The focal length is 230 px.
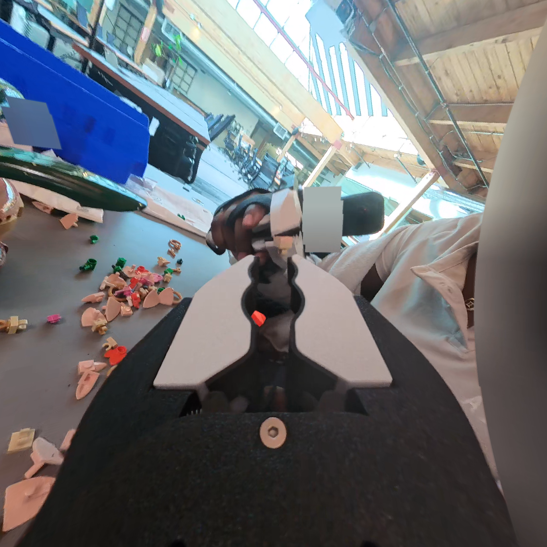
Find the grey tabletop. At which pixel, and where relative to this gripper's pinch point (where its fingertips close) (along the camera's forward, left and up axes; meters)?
(38, 273), offset (0.043, 0.192, -0.009)

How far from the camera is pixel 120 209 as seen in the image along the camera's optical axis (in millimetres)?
144

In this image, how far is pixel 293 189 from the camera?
0.174 metres

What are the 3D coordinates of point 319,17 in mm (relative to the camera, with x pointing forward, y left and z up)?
(2815, -564, 3136)

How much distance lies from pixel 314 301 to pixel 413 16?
475.7 centimetres

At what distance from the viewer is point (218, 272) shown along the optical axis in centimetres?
37.2

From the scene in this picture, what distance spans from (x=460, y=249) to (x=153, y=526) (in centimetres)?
35.4

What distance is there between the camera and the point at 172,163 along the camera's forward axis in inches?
72.95

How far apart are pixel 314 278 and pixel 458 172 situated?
6193mm

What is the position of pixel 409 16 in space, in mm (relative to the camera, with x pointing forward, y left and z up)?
(3002, -1776, 3367)

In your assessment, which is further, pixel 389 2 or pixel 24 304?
pixel 389 2

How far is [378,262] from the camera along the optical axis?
40.6 cm

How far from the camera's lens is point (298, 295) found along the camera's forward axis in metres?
0.097

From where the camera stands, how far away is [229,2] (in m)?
4.576

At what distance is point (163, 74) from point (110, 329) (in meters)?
6.603

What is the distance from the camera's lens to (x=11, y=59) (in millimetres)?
266

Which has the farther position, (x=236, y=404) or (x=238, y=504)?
(x=236, y=404)

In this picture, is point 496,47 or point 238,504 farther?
point 496,47
